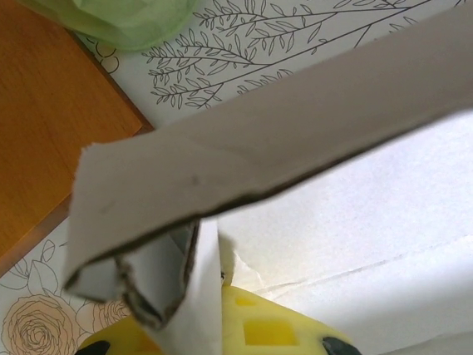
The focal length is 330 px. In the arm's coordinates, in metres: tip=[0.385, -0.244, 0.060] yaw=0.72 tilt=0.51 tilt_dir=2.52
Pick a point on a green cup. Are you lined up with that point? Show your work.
Green cup: pixel (132, 17)
Where the gripper would land: (227, 271)
Error right in the picture ≈ -0.027 m
Error up in the picture ≈ 0.090 m
Picture right, in the arm's axes = (cos(yaw), sin(yaw)) = (cos(0.72), sin(0.72)) = (0.752, 0.659)
Picture up, in the arm's axes = (-sin(yaw), cos(yaw)) = (-0.659, 0.752)
Move = error right * picture right + error up * picture up = -0.027 * (0.752, 0.659) + 0.090 * (-0.659, 0.752) = (-0.080, 0.050) m
Target = tip + move = (0.385, -0.244) + (-0.080, 0.050) = (0.305, -0.194) m
Distance to move = sqrt((-0.080)^2 + 0.050^2) = 0.094 m
Lined up (within 0.02 m)? 0.094 >= 0.02, so no
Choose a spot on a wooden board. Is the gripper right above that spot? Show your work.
Wooden board: pixel (27, 99)
Where the gripper would land: (227, 271)
Error right in the picture ≈ -0.079 m
Error up in the picture ≈ 0.071 m
Picture right, in the arm's axes = (cos(yaw), sin(yaw)) = (cos(0.72), sin(0.72)) = (0.752, 0.659)
Picture up, in the arm's axes = (-sin(yaw), cos(yaw)) = (-0.659, 0.752)
Move = error right * picture right + error up * picture up = -0.079 * (0.752, 0.659) + 0.071 * (-0.659, 0.752) = (-0.106, 0.001) m
Target = tip + move = (0.385, -0.244) + (-0.106, 0.001) = (0.279, -0.243) m
Distance to move = sqrt((-0.106)^2 + 0.001^2) = 0.106 m
Lined up (within 0.02 m)? 0.106 >= 0.02, so no
